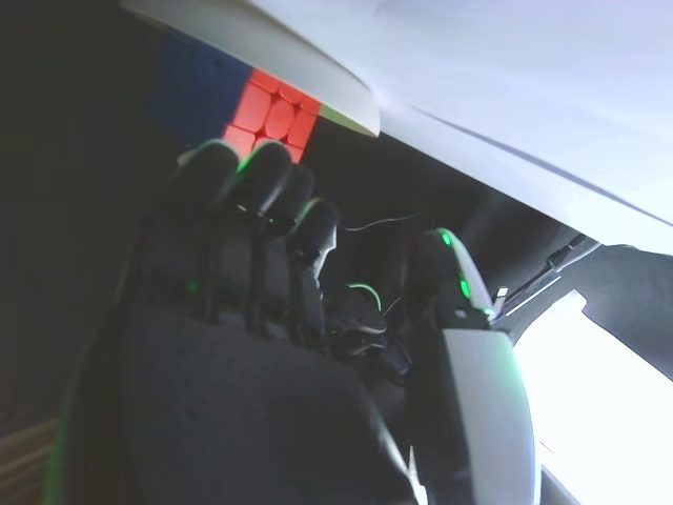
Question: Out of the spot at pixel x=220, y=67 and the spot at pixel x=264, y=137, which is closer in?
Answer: Going with the spot at pixel x=220, y=67.

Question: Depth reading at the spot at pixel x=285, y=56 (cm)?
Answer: About 18.2 centimeters from the camera.

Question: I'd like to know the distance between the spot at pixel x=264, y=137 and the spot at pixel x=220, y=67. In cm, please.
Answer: ~5.3 centimeters

